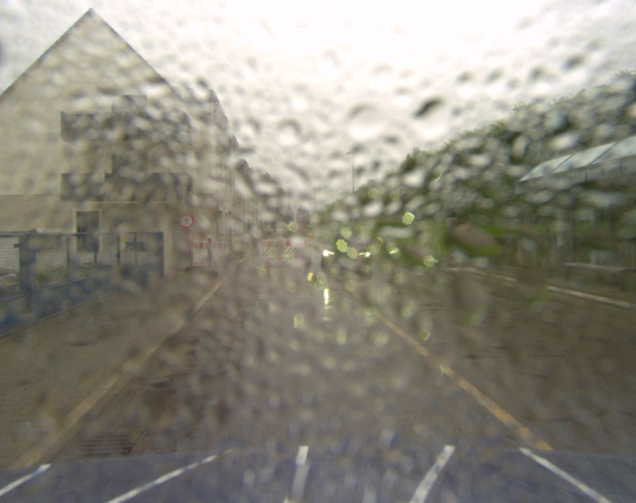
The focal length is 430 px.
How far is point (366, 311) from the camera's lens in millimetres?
8706

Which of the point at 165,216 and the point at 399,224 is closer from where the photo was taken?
the point at 165,216

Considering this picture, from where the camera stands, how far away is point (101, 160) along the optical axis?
68.7 ft

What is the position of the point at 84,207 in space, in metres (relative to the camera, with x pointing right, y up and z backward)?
(-11.62, 2.22, -20.94)

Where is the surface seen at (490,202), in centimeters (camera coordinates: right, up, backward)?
(768, 221, -1943)

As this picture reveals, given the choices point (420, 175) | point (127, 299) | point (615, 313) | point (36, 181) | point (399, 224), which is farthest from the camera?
point (399, 224)

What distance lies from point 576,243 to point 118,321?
36.8ft

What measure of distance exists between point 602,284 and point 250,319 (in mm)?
8798

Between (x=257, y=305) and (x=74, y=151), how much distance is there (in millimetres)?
16730

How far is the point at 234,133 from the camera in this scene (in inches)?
1231

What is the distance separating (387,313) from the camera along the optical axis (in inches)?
342

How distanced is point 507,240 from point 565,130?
4.00 meters

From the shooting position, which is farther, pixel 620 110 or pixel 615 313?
pixel 620 110

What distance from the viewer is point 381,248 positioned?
1004 inches

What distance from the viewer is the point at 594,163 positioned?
899 centimetres

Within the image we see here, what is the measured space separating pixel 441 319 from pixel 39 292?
687 centimetres

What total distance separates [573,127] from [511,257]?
4.57m

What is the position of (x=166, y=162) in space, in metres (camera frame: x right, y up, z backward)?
(-7.60, 4.48, -21.16)

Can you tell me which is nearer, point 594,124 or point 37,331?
point 37,331

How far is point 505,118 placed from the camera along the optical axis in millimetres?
17455

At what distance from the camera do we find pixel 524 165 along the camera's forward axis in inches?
633

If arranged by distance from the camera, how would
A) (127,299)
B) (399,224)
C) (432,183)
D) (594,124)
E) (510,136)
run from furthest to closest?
(399,224)
(432,183)
(510,136)
(594,124)
(127,299)

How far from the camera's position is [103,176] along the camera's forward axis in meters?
20.9
